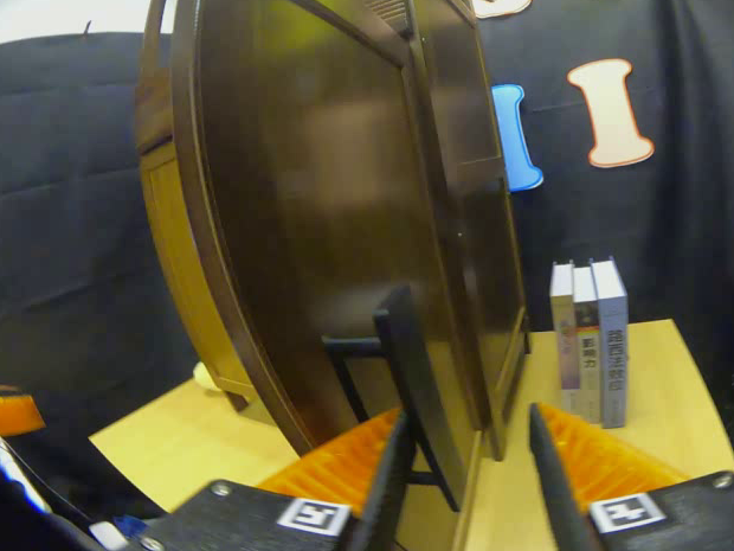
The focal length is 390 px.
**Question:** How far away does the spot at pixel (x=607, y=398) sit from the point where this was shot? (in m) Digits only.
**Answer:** 0.404

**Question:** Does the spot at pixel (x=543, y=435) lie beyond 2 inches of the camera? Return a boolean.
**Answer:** true

